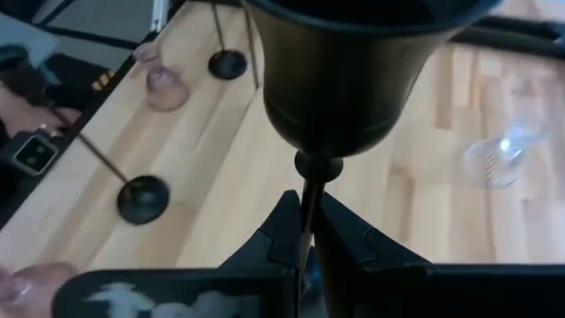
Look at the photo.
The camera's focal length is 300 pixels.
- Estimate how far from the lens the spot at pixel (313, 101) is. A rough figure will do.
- About 65 mm
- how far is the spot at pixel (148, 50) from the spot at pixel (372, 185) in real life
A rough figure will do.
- About 363 mm
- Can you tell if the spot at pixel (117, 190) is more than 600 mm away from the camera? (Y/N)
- N
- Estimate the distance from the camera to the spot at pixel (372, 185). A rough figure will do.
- About 400 mm
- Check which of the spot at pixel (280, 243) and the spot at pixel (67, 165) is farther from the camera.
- The spot at pixel (67, 165)
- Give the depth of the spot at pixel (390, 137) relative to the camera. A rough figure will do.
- About 440 mm
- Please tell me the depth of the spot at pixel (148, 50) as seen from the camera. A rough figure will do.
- About 423 mm
